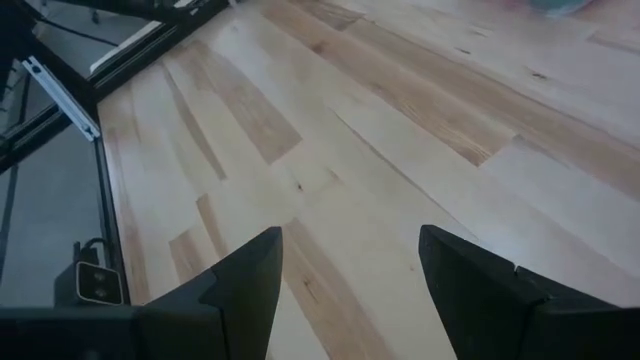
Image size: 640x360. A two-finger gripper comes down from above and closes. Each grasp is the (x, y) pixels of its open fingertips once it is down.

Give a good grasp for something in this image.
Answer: [[63, 308], [118, 246]]

